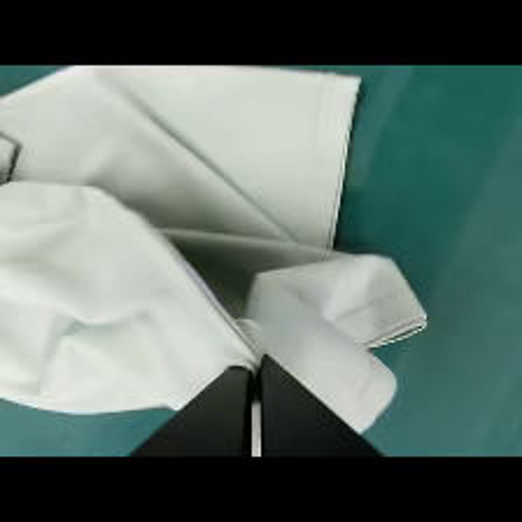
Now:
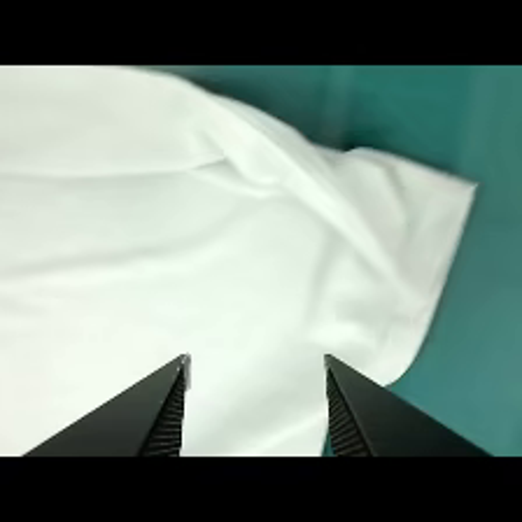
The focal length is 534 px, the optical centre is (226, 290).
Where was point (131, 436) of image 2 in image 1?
on the gripper
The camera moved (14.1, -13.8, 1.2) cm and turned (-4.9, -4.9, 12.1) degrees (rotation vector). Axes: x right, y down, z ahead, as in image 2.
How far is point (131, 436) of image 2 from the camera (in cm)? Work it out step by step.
Match in image 1: it moves with the camera, so can't triangulate
Depth by eye ~ 11.4 cm
